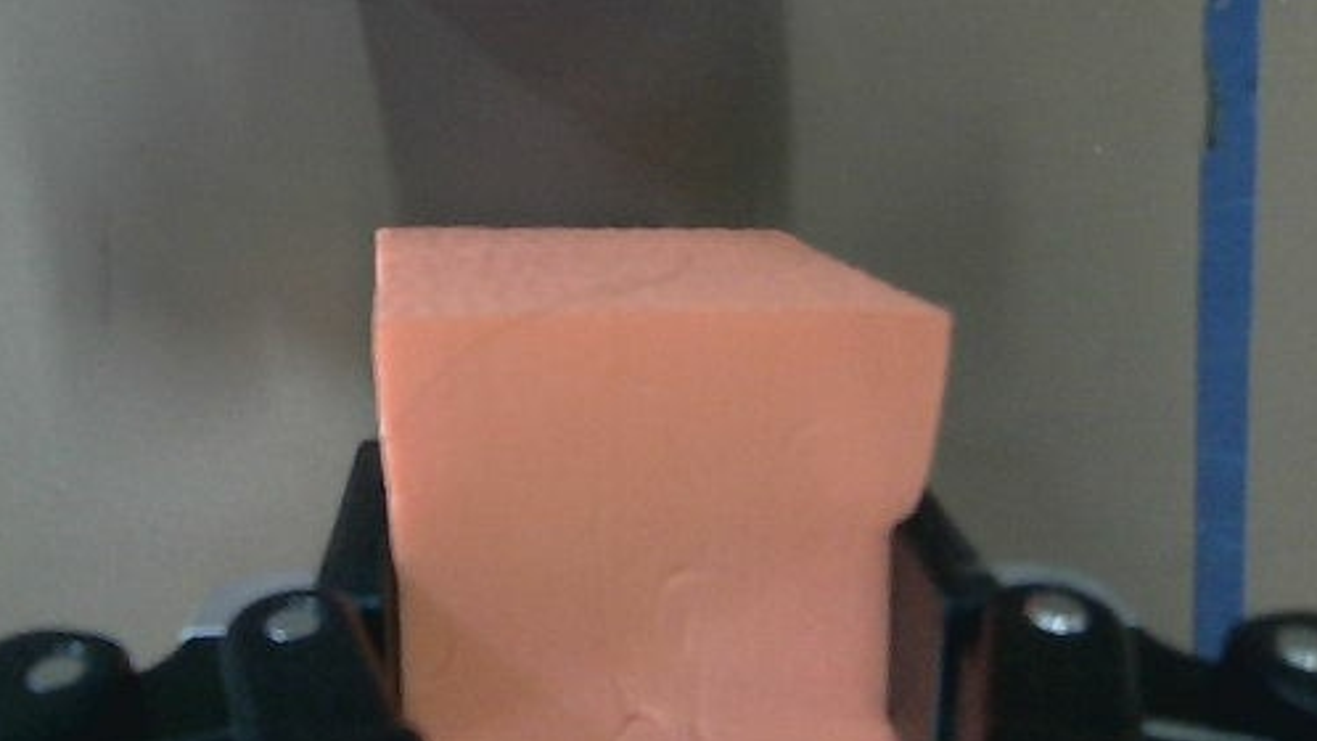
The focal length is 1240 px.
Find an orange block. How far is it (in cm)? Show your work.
Pixel: (659, 432)
Endpoints: (392, 534), (887, 534)
Size in pixels = 887 - 392 = 495 px
Real size ≈ 5.1 cm
Distance from the camera = focal length × real size / size in pixels = 1240 × 5.1 / 495 = 12.8 cm
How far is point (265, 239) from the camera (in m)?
0.185
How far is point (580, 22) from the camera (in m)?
0.187
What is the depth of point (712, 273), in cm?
14.8
